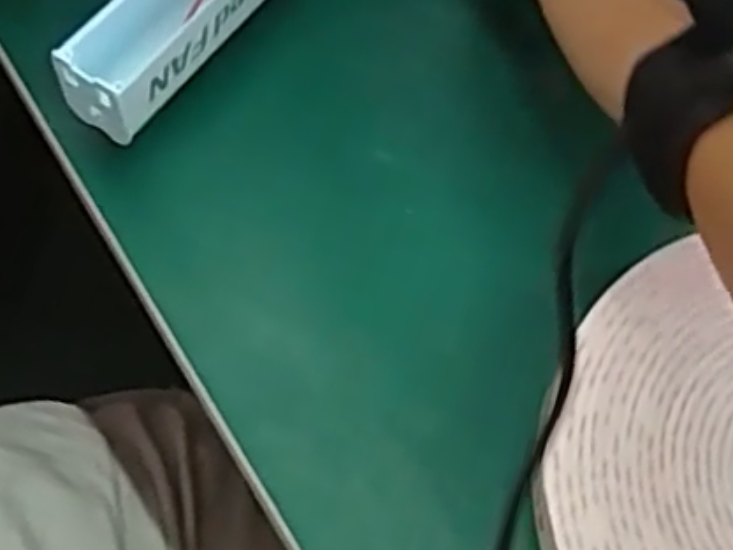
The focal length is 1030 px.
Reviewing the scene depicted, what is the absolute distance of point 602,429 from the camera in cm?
28.4

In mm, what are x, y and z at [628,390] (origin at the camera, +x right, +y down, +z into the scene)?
(73, 30, 289)

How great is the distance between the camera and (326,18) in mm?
365

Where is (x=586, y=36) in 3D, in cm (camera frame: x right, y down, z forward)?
(6.6, -7.3, 30.1)

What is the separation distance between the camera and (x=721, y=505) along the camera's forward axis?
278 millimetres

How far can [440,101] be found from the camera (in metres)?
0.350

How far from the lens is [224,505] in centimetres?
47.5

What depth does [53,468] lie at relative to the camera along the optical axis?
1.448 feet

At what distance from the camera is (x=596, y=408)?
0.943 feet

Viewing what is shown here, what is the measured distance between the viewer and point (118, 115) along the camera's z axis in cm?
30.7

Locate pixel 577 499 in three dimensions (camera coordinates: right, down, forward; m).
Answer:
(0.055, 0.057, 0.276)

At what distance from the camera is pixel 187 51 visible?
318 mm

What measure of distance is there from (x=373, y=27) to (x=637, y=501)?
18.4 centimetres
